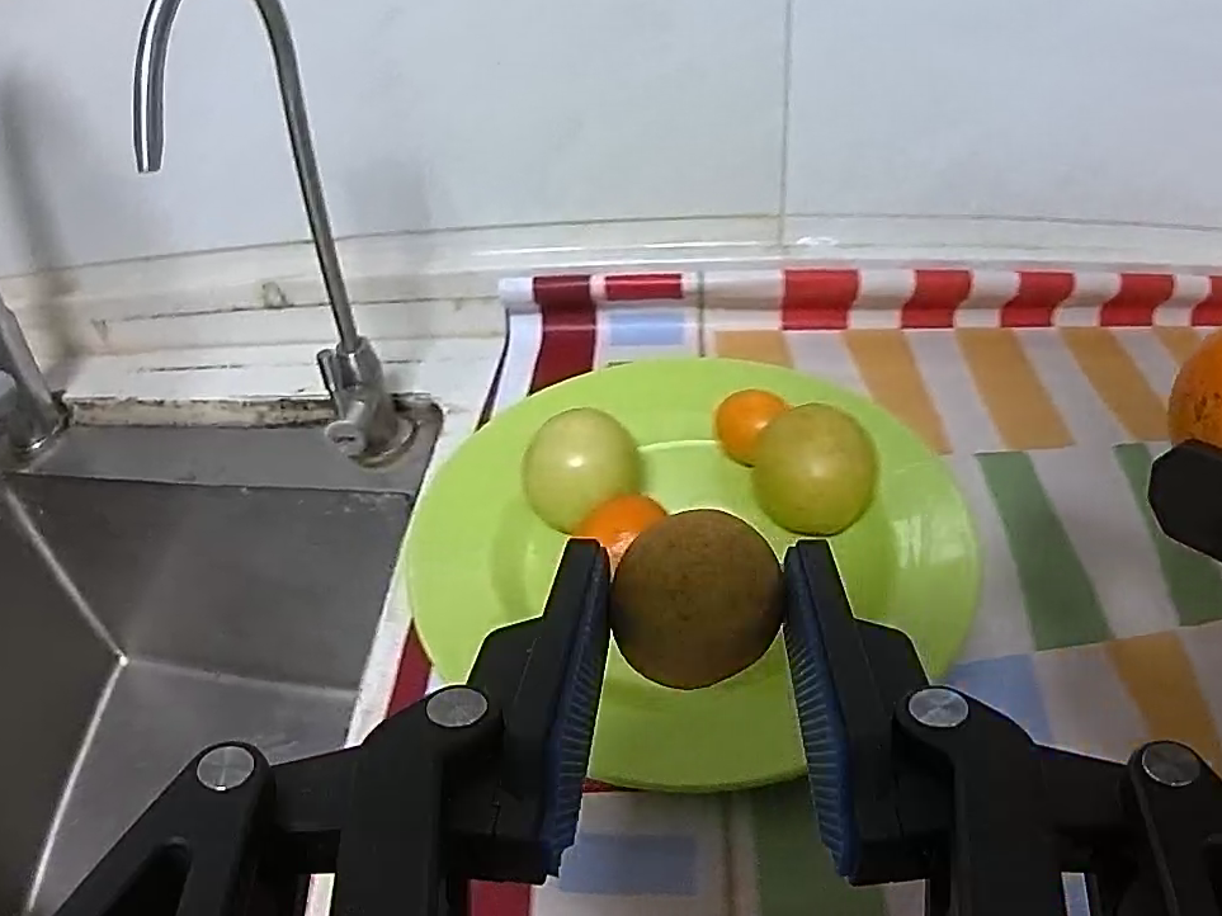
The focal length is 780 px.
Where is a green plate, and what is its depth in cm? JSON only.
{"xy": [482, 557], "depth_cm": 29.0}
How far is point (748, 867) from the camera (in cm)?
19.9
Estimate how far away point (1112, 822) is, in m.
0.061
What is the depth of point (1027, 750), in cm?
6.9
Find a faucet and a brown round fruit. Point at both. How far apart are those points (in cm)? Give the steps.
Faucet: at (369, 425), depth ≈ 36.0 cm
Brown round fruit: at (701, 580), depth ≈ 11.1 cm
Offset across the image ≈ 16.1 cm
Depth offset = 36.0 − 11.1 = 24.9 cm
Distance = √(offset across the image² + depth offset²) = √(16.1² + 24.9²) = 29.7 cm
